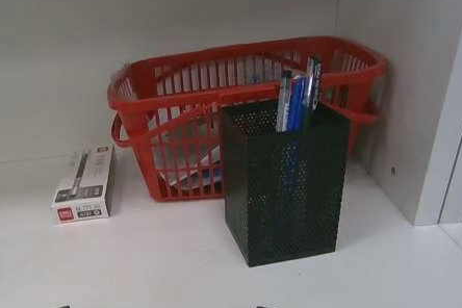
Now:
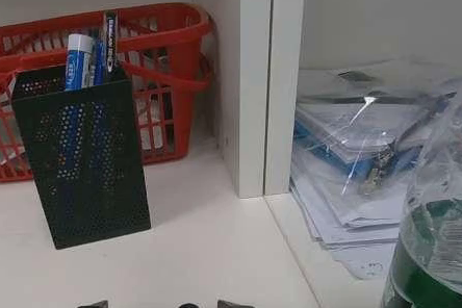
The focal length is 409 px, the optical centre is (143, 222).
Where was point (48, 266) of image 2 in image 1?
[247, 283]
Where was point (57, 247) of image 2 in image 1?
[249, 265]
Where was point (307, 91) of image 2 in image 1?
hidden
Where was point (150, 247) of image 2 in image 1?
[340, 269]
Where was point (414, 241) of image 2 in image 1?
out of view
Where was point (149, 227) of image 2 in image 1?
[333, 250]
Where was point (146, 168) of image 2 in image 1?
hidden
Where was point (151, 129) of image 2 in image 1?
hidden
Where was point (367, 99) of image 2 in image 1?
out of view
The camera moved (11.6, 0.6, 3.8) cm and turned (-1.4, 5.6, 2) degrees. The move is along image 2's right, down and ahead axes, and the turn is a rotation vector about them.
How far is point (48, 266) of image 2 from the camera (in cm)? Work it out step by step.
Match in image 1: (247, 283)
Lens distortion: small
With the camera's turn undone = (247, 283) rotated by (1.4, -5.6, -2) degrees = (207, 269)
Shift in x = 207 - 48 = 159 px
Pixels from centre = 207 - 143 = 64 px
Depth = (focal length * move right - pixels from centre * move ahead) / shift = (409 * 11.6 - 64 * 3.8) / 159 = (4744.4 - 243.2) / 159 = 4501.2 / 159 = 28.3 cm
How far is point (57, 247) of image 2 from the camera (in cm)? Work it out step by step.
Match in image 1: (249, 265)
Lens distortion: small
With the camera's turn undone = (249, 265) rotated by (1.4, -5.6, -2) degrees = (208, 251)
Shift in x = 208 - 57 = 151 px
Pixels from centre = 208 - 143 = 65 px
Depth = (focal length * move right - pixels from centre * move ahead) / shift = (409 * 11.6 - 65 * 3.8) / 151 = (4744.4 - 247) / 151 = 4497.4 / 151 = 29.8 cm
